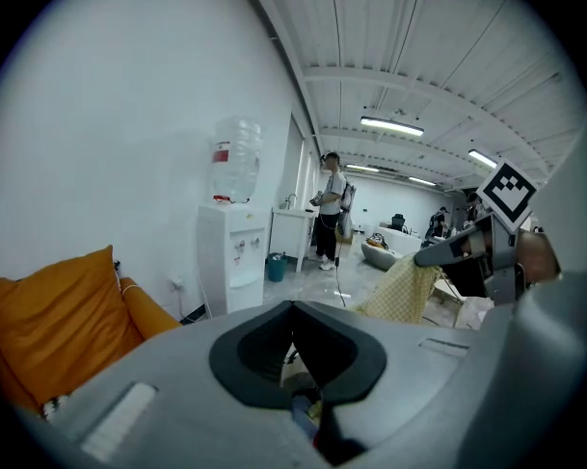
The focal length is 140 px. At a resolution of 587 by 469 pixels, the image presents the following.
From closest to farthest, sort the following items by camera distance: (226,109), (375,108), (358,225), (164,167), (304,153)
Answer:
1. (164,167)
2. (226,109)
3. (375,108)
4. (304,153)
5. (358,225)

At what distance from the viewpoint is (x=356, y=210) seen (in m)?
4.83

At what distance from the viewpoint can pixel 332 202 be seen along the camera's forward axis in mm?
1963

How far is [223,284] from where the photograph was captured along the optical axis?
0.67 metres

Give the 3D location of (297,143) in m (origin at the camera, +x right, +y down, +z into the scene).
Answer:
(0.094, -1.990, 2.868)

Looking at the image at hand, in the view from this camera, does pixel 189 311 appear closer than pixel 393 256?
Yes

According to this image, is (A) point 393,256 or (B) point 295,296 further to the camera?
(A) point 393,256

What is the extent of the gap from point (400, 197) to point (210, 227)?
5.65 metres

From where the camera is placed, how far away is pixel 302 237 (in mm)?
1853

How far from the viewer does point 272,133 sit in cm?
143.8

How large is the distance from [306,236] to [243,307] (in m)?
1.30

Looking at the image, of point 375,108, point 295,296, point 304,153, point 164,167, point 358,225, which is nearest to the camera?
point 164,167

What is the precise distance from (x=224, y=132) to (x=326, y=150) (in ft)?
15.32

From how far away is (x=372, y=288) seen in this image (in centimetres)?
172.5

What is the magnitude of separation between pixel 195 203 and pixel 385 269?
113.65 inches

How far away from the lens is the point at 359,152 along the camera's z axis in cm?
400.2

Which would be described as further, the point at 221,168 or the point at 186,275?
the point at 186,275

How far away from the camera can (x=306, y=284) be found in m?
1.66

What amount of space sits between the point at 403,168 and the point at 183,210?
5.65 m

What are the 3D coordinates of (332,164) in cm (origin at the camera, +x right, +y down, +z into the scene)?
(54.2, -98.0, 187.2)

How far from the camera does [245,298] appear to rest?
2.632 ft

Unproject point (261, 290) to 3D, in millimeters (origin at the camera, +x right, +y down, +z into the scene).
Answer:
(-212, 378, 933)

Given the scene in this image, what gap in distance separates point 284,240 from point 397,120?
10.482 ft
